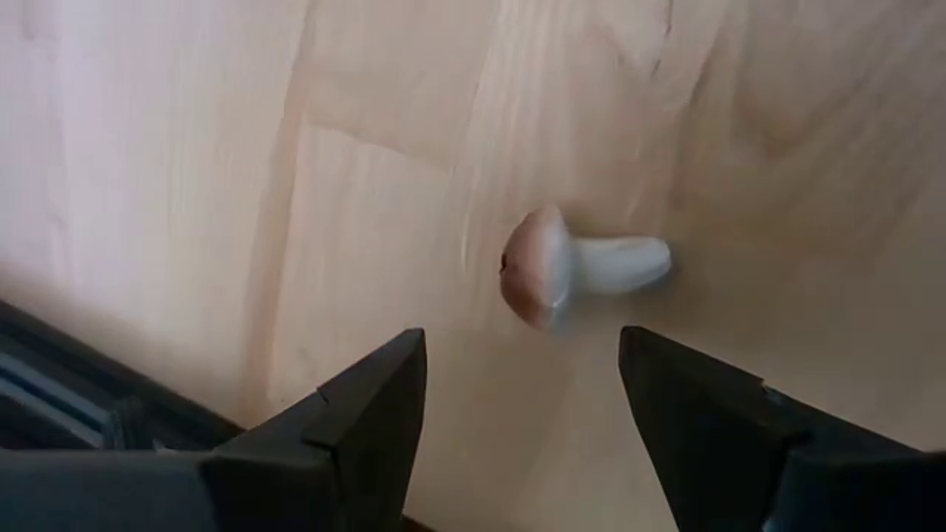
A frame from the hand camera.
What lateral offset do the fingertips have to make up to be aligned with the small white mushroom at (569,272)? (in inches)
0.4 to the right
